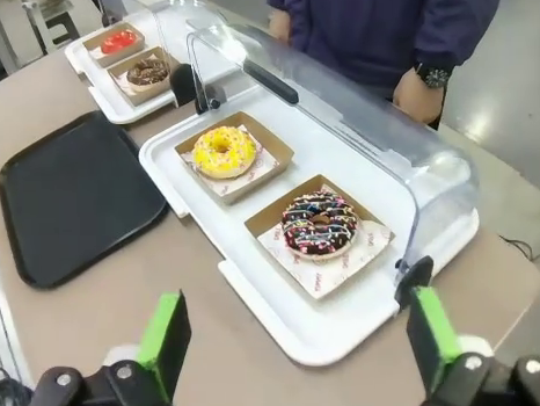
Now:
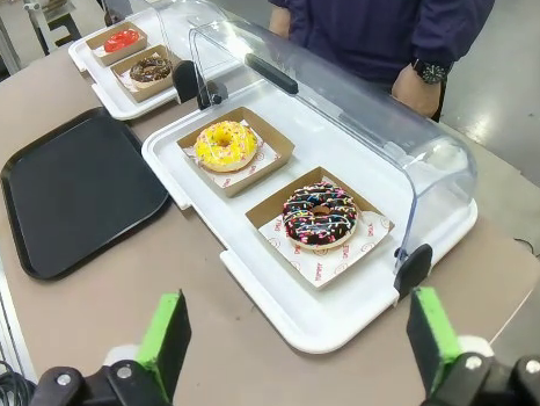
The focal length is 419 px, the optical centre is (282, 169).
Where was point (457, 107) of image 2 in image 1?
[456, 107]
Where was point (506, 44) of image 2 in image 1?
[506, 44]
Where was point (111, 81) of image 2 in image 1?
[108, 84]
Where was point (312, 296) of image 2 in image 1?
[311, 307]
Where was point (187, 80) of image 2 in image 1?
[184, 84]
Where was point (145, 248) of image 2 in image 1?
[143, 257]
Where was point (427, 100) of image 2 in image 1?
[429, 105]
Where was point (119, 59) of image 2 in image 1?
[116, 61]
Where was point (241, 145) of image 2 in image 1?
[240, 152]
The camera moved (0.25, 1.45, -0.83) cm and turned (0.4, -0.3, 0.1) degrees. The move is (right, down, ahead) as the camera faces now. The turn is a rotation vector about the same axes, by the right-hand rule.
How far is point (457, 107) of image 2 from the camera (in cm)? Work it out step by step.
In image 1: (456, 107)
Lens distortion: too large to triangulate
Depth ≈ 190.4 cm
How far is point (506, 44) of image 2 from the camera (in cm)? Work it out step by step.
In image 1: (506, 44)
Lens distortion: too large to triangulate
Depth ≈ 227.7 cm
